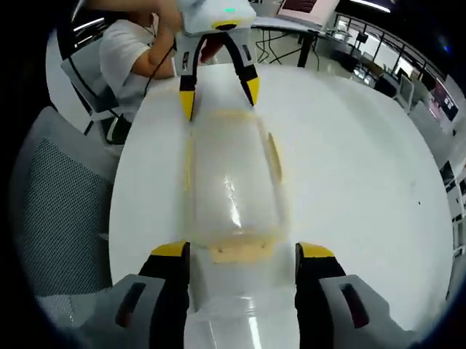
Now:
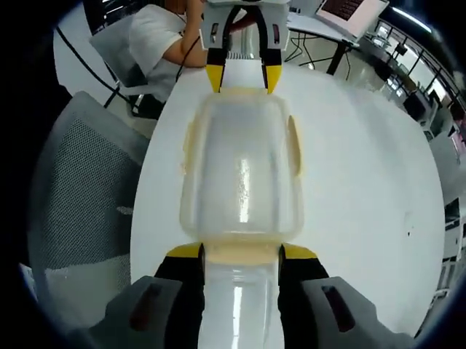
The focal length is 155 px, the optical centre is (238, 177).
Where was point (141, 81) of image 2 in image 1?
[112, 103]
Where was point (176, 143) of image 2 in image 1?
[150, 156]
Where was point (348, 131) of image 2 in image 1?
[333, 117]
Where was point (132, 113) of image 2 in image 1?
[107, 141]
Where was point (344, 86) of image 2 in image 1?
[318, 76]
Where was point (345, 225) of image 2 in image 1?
[357, 212]
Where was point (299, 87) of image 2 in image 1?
[274, 82]
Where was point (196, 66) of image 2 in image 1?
[164, 77]
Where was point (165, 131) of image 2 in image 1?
[137, 145]
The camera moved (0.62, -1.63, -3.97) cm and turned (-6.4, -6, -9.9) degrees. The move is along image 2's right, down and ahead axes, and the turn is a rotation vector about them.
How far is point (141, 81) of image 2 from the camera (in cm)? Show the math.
In image 1: (112, 103)
Lens distortion: too large to triangulate
Estimated depth ≈ 48.5 cm
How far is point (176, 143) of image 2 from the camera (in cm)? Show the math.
In image 1: (150, 156)
Lens distortion: too large to triangulate
Estimated depth ≈ 24.9 cm
